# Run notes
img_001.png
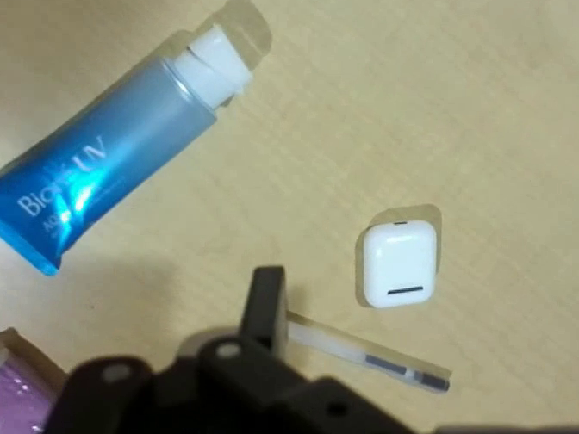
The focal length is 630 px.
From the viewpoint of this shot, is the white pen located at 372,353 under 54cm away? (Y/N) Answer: Y.
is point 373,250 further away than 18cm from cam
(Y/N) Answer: Y.
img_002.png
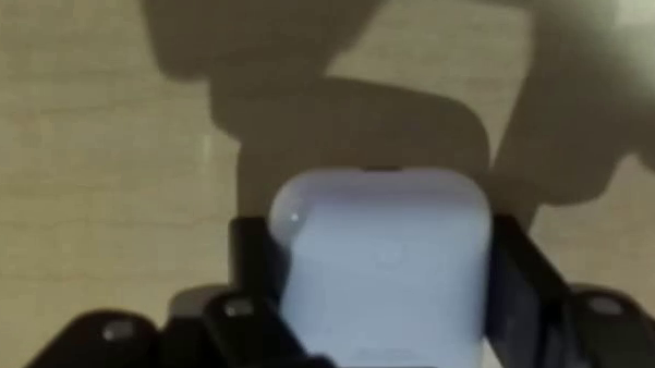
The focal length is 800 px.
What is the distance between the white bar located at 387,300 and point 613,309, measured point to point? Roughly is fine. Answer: 4cm.
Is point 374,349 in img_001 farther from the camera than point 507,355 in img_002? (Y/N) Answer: Y.
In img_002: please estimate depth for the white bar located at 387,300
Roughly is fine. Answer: 15cm.
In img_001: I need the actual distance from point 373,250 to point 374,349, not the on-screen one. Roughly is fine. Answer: 8cm.
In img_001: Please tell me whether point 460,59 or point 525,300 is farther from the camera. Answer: Point 525,300.
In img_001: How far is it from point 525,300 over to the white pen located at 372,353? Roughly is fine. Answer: 11cm.
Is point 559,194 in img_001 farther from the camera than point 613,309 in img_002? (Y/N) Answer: Y.
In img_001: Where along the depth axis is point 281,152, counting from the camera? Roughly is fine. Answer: 34cm.
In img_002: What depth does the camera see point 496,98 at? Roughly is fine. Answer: 16cm.
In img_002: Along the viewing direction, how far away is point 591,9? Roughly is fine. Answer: 16cm.
